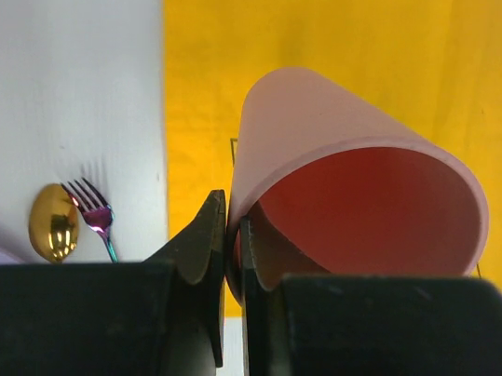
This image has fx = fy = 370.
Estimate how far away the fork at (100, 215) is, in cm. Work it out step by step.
Physical size ≈ 2.6 cm
Opposite edges: (87, 224), (111, 208)
Apparent size = √((111 − 87)² + (224 − 208)²) = 29 px
Depth = focal length × physical size ÷ apparent size = 370 × 2.6 ÷ 29 = 33.2 cm
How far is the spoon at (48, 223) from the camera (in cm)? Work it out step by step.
Physical size ≈ 4.1 cm
Opposite edges: (29, 223), (78, 223)
Apparent size = 78 − 29 = 49 px
Depth = focal length × physical size ÷ apparent size = 370 × 4.1 ÷ 49 = 31.0 cm
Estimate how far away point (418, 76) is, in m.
0.343
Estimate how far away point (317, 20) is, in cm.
31.5
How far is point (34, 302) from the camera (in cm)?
3.2
